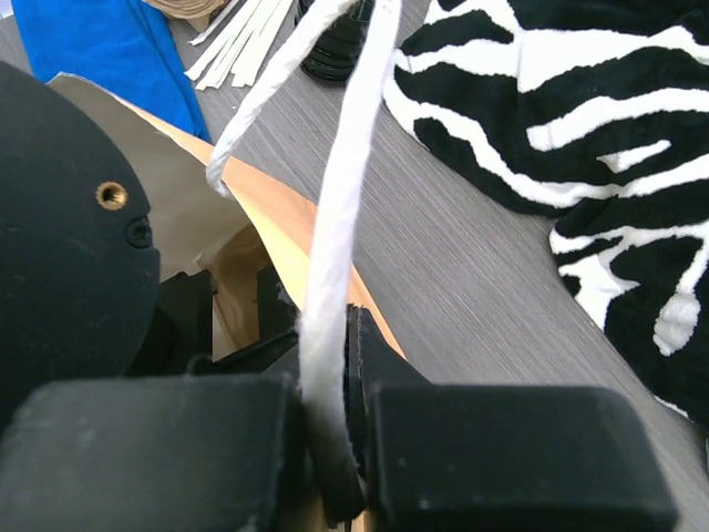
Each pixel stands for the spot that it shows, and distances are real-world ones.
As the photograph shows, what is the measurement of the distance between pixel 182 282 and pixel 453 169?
0.343 m

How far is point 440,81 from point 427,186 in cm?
10.6

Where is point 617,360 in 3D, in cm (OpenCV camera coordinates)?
(24.9, 9.1, 41.0)

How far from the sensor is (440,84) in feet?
1.443

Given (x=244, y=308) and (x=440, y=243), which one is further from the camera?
(x=440, y=243)

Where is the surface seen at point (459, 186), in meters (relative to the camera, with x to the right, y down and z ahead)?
(0.110, -0.084, 0.462)

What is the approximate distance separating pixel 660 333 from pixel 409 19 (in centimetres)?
44.3

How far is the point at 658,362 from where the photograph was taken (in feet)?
1.301

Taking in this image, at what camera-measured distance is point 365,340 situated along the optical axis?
0.106m

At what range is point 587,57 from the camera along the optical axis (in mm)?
346

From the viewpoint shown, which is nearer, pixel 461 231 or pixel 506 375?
pixel 506 375

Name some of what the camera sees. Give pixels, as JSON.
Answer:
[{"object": "bag handle", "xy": [343, 222]}]

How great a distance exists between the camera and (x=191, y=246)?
349 mm

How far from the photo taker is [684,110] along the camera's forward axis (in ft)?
1.024

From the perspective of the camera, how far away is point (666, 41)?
12.50 inches

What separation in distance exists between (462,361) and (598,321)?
0.457ft

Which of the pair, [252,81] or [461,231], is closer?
[461,231]

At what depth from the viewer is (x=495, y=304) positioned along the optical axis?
424 mm
